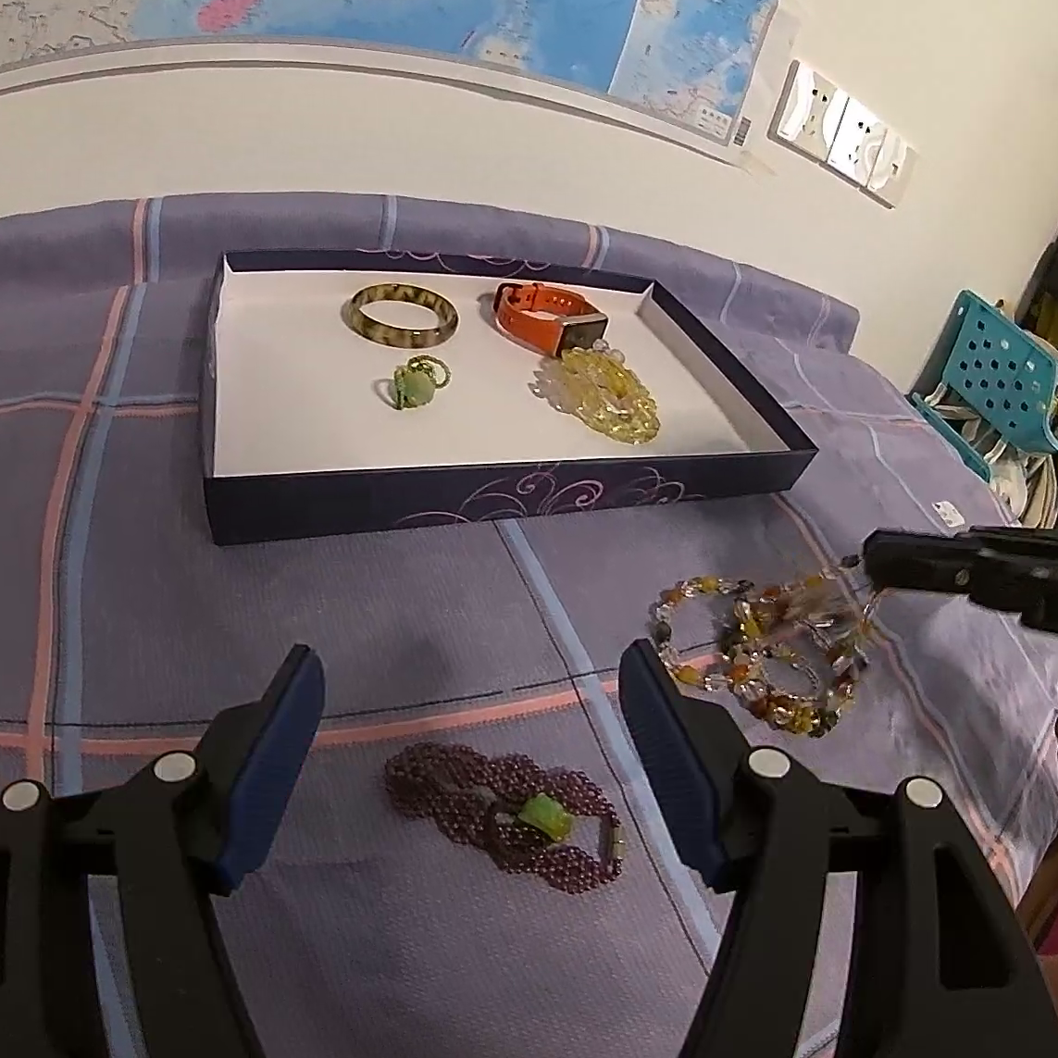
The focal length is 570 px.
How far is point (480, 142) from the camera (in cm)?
35.1
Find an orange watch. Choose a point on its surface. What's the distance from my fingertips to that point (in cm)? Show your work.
Where the fingertips would meet: at (468, 655), depth ≈ 13.1 cm
Orange watch: at (556, 328), depth ≈ 30.5 cm
Ahead = object depth - fingertip depth = 30.5 - 13.1 = 17.4 cm
Right of the fingertips ≈ 4.9 cm
Down from the fingertips ≈ -13.5 cm
Total distance = √(ahead² + right² + down²) = √(17.4² + 4.9² + (-13.5)²) = 22.6 cm
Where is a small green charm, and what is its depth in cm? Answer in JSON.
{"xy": [541, 813], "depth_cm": 13.8}
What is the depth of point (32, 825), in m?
0.053
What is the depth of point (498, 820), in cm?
14.1
